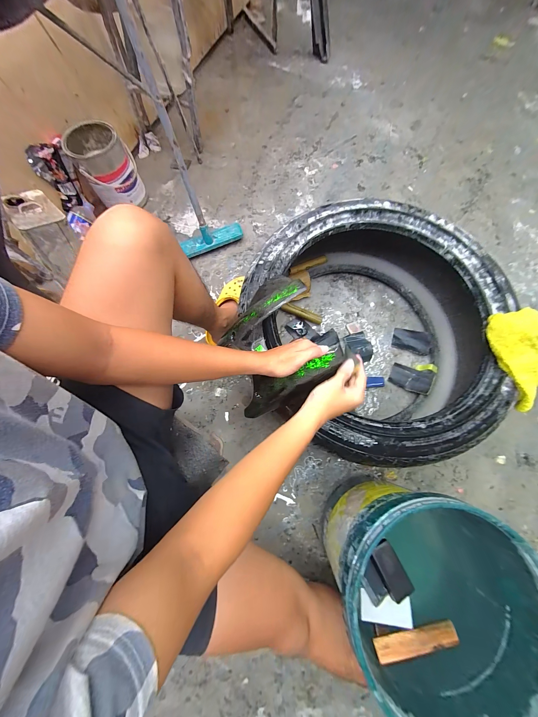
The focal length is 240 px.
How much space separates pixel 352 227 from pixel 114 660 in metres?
0.80

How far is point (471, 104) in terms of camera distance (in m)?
1.15

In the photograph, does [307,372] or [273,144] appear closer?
[307,372]

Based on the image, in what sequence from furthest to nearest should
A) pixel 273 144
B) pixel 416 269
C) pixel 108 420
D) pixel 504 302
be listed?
pixel 273 144 → pixel 416 269 → pixel 504 302 → pixel 108 420

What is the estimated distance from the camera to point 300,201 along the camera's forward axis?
3.155ft

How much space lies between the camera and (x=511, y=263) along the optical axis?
35.57 inches

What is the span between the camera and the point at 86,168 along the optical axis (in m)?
0.74

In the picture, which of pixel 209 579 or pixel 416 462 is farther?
pixel 416 462

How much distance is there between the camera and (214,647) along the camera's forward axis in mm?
373

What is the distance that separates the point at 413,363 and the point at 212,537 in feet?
2.50

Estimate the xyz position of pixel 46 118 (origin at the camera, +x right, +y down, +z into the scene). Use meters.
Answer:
(-0.647, -0.699, 0.697)

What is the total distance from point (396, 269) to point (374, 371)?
1.197 feet

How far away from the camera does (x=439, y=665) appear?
0.42 meters

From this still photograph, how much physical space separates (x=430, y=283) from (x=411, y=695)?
3.055ft

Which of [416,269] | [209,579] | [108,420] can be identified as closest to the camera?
[209,579]

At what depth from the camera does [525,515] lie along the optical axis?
0.67 metres

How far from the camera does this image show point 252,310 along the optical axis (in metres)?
0.47

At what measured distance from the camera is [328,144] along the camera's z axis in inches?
41.30

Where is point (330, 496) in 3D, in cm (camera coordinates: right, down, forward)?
(17.2, 38.4, 66.8)

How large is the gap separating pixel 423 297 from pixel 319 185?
0.61 m

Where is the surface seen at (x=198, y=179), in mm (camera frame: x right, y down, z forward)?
(-296, -747, 1001)

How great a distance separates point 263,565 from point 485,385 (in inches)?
23.22

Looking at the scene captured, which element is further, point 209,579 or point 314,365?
point 314,365
